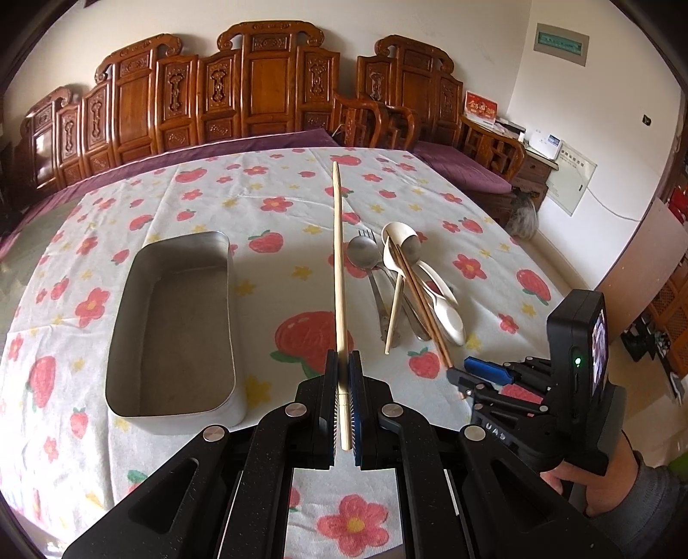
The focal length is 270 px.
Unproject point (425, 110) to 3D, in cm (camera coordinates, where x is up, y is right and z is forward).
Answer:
(106.0, 47.7, 122.3)

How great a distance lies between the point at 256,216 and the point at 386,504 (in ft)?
1.362

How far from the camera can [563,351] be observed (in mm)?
110

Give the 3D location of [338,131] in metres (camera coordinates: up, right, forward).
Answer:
(0.757, -0.025, 1.081)

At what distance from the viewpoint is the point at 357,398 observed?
0.287 ft

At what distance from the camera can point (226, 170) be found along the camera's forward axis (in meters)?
0.515

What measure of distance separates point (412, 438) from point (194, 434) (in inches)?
7.94

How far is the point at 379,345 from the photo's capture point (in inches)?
10.52

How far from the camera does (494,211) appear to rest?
3.678 ft

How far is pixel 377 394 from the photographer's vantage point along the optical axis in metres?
0.092

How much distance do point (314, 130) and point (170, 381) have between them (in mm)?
1285

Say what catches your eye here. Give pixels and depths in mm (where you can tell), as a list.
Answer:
- tin [172,331]: 241 mm
- pale chopstick [339,266]

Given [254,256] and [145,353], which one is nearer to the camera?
[145,353]

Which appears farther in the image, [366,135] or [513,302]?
[366,135]

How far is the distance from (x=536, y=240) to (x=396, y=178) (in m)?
1.580

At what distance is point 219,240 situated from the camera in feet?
0.914

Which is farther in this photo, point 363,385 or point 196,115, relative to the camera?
point 196,115

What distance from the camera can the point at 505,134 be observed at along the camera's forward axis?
1234mm
